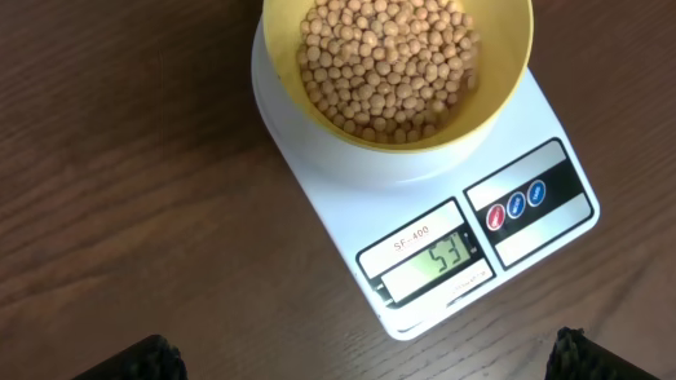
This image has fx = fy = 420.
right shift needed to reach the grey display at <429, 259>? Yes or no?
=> Yes
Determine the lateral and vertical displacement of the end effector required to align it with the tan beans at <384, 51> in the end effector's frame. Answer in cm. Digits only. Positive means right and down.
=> 0.9, -5.2
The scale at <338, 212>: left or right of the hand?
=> left
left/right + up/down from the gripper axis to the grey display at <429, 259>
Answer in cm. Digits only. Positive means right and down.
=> 3.6, 5.9
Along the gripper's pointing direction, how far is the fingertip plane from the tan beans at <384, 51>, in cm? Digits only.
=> 16.0
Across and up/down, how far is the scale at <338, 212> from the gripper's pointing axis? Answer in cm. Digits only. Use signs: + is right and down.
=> -1.7, 3.2
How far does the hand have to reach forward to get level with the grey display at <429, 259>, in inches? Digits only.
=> 5.4
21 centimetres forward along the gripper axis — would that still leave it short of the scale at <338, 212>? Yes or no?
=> No
